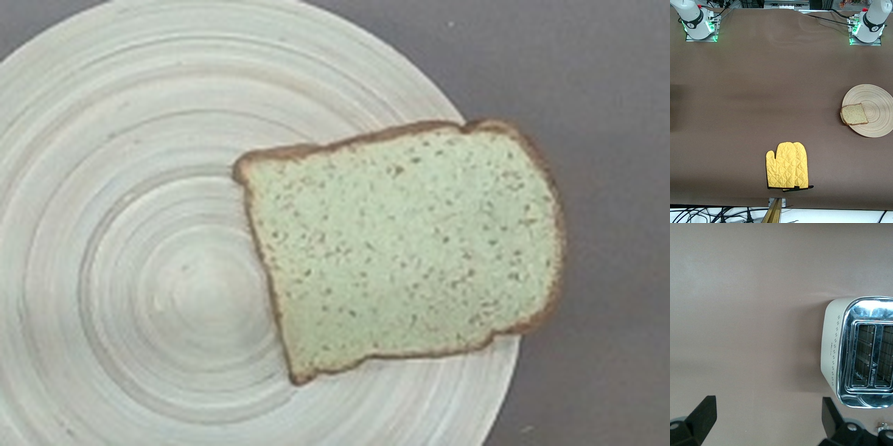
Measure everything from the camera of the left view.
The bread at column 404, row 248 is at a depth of 506 mm.
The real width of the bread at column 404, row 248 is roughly 140 mm.
